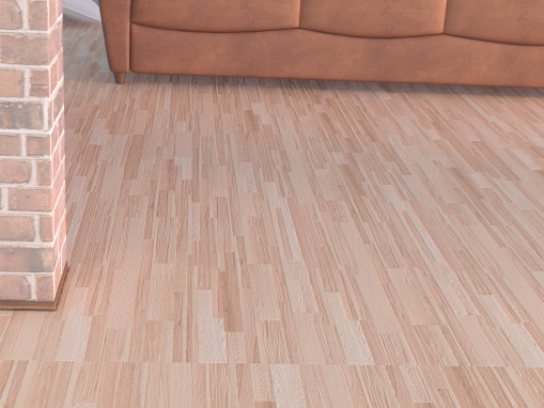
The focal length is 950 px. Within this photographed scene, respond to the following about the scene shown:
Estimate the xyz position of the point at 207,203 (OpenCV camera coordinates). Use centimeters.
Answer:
(-17, 0, 245)

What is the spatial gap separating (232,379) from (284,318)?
0.85ft

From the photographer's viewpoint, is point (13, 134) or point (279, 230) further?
point (279, 230)

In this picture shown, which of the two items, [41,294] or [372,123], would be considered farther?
[372,123]

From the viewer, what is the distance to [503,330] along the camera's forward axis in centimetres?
187

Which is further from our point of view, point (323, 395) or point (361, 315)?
point (361, 315)

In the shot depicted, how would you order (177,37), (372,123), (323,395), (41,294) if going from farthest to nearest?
(177,37)
(372,123)
(41,294)
(323,395)

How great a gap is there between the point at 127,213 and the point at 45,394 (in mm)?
851

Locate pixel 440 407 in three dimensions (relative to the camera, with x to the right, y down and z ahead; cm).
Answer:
(28, 34, 159)

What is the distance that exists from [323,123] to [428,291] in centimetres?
134

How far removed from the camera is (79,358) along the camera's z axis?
1.67 meters

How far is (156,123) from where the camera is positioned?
3.15 meters

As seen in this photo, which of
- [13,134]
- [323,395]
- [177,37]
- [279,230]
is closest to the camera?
[323,395]

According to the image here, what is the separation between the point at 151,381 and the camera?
1613mm

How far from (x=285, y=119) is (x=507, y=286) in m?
1.39

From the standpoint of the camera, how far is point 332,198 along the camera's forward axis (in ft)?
8.37

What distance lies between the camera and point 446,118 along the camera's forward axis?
135 inches

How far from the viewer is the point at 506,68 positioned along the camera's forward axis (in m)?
3.73

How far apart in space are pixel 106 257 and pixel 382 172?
1003mm

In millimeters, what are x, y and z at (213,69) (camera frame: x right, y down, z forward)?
(-226, -516, 3635)

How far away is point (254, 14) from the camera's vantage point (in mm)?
3556

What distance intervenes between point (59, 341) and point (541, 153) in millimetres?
1888

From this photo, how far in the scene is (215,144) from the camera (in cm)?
296
